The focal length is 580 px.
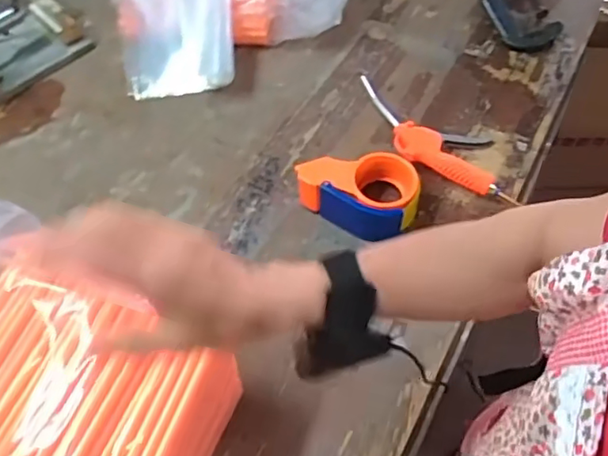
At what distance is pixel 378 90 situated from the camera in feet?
2.612

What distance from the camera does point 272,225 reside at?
0.723 metres

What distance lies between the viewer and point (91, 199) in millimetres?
762

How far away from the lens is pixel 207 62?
821 mm

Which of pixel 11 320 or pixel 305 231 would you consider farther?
pixel 305 231

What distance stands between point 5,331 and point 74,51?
0.545 metres

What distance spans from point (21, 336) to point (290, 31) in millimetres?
554

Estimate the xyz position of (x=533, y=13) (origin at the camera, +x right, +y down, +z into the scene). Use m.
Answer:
(0.348, -0.326, 0.855)

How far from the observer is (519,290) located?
39.8cm

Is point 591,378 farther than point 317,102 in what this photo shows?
No

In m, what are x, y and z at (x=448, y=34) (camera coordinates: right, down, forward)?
(0.220, -0.295, 0.871)

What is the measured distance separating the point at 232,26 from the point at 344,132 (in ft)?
0.735

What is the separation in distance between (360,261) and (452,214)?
336mm

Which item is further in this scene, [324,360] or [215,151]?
[215,151]

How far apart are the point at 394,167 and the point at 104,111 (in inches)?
16.63

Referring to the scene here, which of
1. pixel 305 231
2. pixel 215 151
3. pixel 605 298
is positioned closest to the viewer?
pixel 605 298

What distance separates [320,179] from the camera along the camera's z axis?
27.03 inches

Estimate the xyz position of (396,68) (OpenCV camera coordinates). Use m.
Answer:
(0.132, -0.228, 0.825)

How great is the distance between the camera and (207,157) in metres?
0.794

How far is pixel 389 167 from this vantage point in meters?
0.703

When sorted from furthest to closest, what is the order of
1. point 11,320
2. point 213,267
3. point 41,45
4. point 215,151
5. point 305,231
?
point 41,45 → point 215,151 → point 305,231 → point 11,320 → point 213,267

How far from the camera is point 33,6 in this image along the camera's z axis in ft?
2.884

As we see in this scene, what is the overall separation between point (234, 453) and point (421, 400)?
19.8cm
